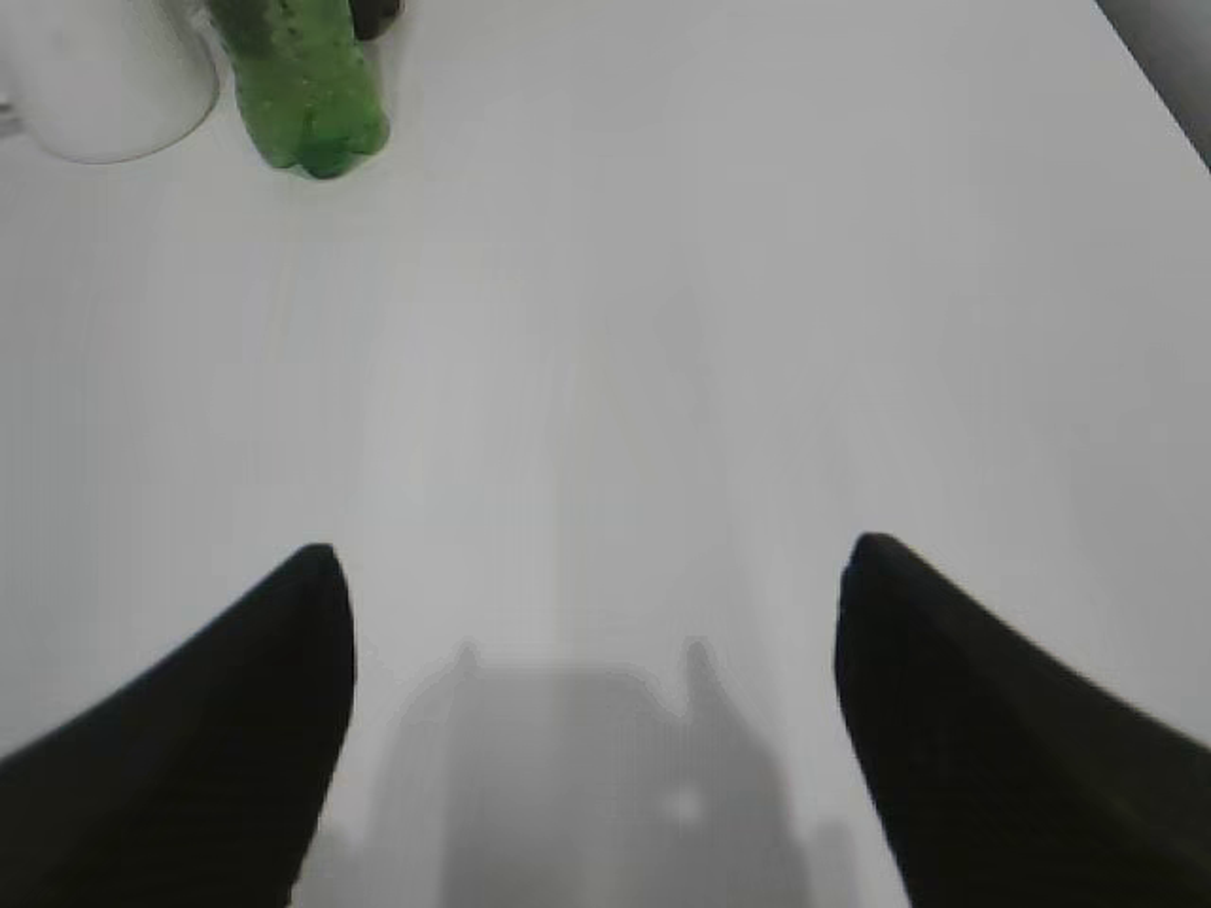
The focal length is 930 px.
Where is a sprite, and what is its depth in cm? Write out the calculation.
Location: (299, 86)
Opposite edges: (237, 99), (365, 58)
Apparent size = √((365 - 237)² + (99 - 58)²) = 134 px
True size ≈ 5.4 cm
Distance from the camera = focal length · true size / apparent size = 930 · 5.4 / 134 = 37.5 cm
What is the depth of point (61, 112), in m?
0.405
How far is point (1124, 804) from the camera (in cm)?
6.7
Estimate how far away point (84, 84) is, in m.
0.395
